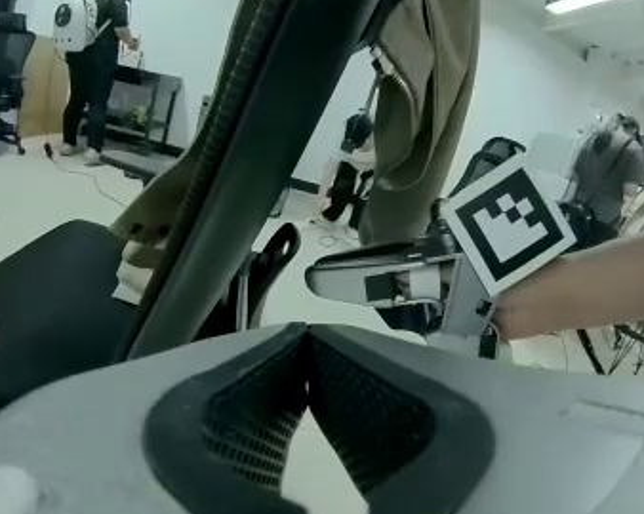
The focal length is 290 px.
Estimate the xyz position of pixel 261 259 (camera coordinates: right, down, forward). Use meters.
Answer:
(-0.079, 0.005, 0.378)

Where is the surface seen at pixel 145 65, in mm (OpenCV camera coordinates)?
(-1733, -1801, 2087)

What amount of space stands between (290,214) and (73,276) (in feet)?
6.24

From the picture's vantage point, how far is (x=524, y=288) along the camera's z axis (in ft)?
0.54

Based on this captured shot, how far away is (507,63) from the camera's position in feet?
7.86

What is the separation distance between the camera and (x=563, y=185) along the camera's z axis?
6.998 feet

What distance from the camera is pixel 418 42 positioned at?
0.550 ft

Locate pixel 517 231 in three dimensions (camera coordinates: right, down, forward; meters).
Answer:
(0.113, -0.010, 0.152)

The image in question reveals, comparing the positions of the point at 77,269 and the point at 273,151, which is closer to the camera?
the point at 273,151

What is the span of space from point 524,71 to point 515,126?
648 mm

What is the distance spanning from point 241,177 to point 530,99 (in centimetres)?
387.8

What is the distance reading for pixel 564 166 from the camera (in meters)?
2.43

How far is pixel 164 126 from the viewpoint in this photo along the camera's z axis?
2412mm

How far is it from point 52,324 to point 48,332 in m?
0.02

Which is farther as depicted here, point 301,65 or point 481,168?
point 481,168

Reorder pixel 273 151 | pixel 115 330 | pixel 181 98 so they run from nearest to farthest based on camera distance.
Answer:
1. pixel 273 151
2. pixel 115 330
3. pixel 181 98

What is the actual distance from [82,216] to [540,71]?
4.47 meters

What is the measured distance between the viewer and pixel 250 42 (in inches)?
3.16

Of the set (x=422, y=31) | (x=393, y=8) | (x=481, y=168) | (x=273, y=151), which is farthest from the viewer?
(x=481, y=168)

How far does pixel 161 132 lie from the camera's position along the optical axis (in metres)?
2.42

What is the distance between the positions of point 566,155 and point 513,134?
0.64 meters

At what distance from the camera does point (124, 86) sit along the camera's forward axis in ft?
6.37
